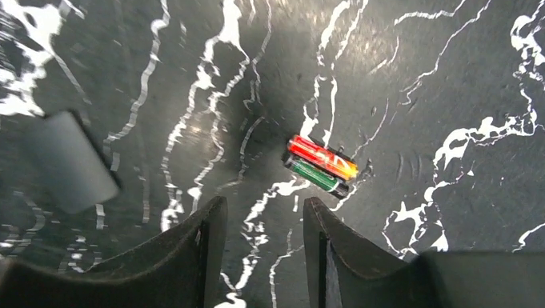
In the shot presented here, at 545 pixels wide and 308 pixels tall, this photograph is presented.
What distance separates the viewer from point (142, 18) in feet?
0.609

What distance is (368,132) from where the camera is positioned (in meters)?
0.207

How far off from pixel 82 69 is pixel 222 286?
0.162 m

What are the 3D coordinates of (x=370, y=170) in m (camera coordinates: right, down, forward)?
(0.061, 0.010, 0.214)

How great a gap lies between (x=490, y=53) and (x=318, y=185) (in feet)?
0.406

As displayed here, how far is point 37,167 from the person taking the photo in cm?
21.0

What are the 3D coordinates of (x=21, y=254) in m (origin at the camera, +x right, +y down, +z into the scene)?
(-0.165, 0.066, 0.229)

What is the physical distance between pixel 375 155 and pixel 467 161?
59mm

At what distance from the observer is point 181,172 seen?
21.3 centimetres

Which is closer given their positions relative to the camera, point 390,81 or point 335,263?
point 335,263

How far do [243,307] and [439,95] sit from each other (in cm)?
19.2

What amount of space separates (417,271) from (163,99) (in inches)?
7.30

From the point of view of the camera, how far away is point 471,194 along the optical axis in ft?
0.725

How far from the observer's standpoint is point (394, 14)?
0.187 metres

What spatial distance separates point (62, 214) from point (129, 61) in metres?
0.108

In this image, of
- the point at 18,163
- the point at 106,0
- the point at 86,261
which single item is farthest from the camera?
the point at 86,261

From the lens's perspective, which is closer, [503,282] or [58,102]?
[503,282]

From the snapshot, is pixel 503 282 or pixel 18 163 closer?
pixel 503 282

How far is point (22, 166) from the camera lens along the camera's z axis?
21.0cm

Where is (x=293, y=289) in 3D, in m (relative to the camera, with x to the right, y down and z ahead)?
(0.015, 0.095, 0.241)

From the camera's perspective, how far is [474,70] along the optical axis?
0.196 metres

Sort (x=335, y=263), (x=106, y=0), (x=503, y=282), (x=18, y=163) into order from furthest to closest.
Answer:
(x=18, y=163) → (x=106, y=0) → (x=335, y=263) → (x=503, y=282)

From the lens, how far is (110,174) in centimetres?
21.3
